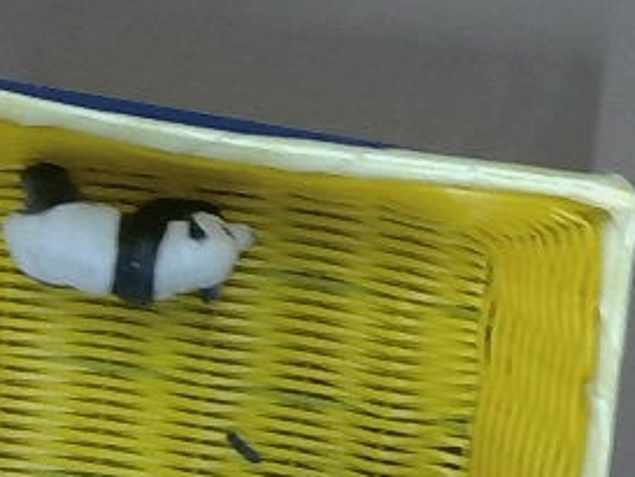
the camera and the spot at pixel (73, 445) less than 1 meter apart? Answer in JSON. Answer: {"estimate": true}
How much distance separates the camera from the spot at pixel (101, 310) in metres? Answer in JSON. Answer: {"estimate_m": 0.409}
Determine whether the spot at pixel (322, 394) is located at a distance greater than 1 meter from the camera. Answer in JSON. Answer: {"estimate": false}
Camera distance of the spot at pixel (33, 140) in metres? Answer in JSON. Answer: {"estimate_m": 0.364}
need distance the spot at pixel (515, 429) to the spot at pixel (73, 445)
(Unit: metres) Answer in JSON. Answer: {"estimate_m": 0.166}
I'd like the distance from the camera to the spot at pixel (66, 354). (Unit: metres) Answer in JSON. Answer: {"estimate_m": 0.413}
